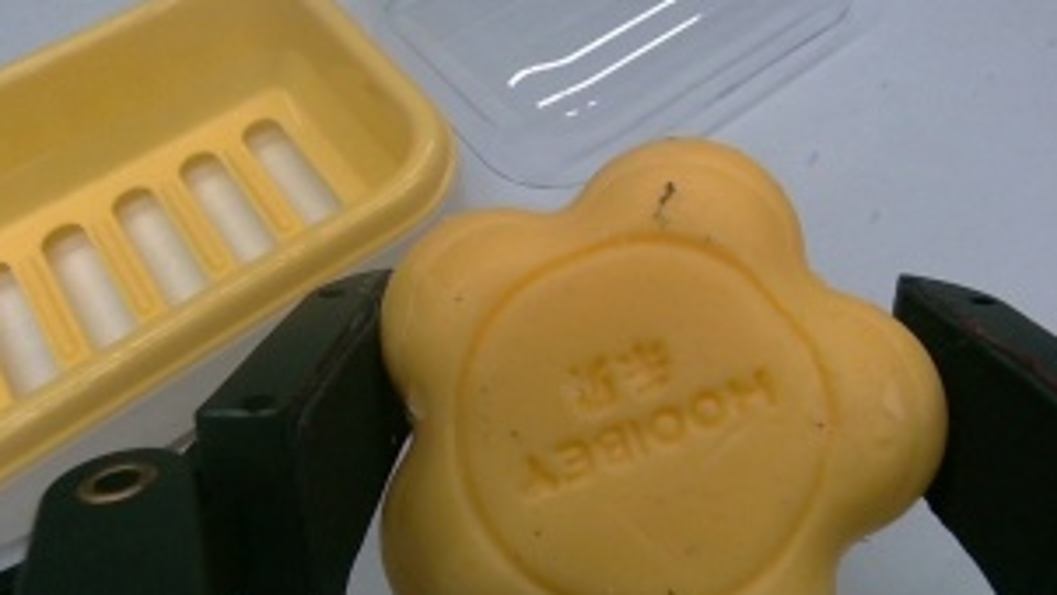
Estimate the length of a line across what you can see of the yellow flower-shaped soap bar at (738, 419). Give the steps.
Physical span ≈ 5.3 cm
Endpoints: (416, 415), (944, 423)
Apparent span = √((944 − 416)² + (423 − 415)²) = 528 px
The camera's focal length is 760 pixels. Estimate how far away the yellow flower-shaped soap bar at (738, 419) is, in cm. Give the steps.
Depth = focal length × physical span ÷ apparent span = 760 × 5.3 ÷ 528 = 7.6 cm
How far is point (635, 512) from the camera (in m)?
0.070
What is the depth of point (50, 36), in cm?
22.9
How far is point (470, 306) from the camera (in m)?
0.073
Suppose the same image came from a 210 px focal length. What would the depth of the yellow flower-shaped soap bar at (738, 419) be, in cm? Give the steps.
Depth = focal length × physical span ÷ apparent span = 210 × 5.3 ÷ 528 = 2.1 cm
